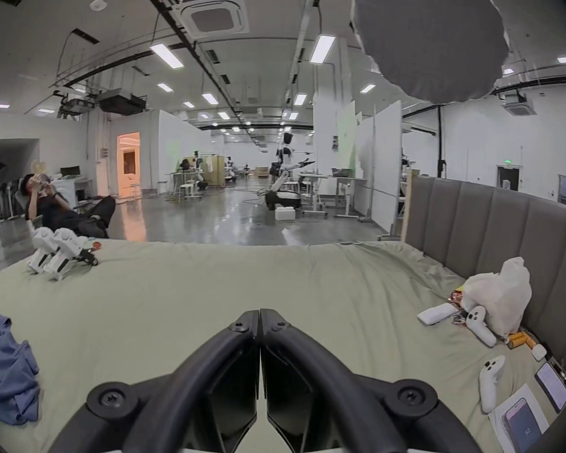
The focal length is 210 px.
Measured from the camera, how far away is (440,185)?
73.3 centimetres

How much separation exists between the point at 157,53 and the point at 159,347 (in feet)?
16.469

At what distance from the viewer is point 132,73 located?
4370 millimetres

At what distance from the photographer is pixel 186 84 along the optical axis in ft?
18.659

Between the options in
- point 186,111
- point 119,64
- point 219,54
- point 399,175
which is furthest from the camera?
point 186,111

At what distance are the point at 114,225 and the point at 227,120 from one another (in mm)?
5653

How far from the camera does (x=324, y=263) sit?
797mm

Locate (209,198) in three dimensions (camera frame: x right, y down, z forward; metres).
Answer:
(-2.026, -0.772, 5.511)

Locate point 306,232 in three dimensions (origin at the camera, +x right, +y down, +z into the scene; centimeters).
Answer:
(32.6, 8.3, 290.3)

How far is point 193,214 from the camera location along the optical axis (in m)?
3.821

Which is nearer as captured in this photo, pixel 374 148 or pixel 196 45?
pixel 374 148

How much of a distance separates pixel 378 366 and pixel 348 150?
3853 millimetres

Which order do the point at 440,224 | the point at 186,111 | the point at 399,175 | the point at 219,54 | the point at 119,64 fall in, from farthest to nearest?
the point at 186,111 > the point at 219,54 > the point at 119,64 > the point at 399,175 > the point at 440,224

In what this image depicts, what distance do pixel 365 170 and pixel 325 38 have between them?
2.628m

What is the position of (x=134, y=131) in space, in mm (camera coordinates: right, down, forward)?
(-5005, -3223, 5488)

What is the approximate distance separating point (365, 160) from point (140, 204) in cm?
541.6

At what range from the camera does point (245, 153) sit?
690.8 centimetres

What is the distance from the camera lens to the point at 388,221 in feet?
8.712

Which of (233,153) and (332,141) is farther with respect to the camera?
(233,153)

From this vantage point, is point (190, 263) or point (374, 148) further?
point (374, 148)

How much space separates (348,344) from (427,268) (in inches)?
20.55

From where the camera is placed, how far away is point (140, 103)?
5137 millimetres

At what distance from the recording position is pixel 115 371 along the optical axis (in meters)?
0.249
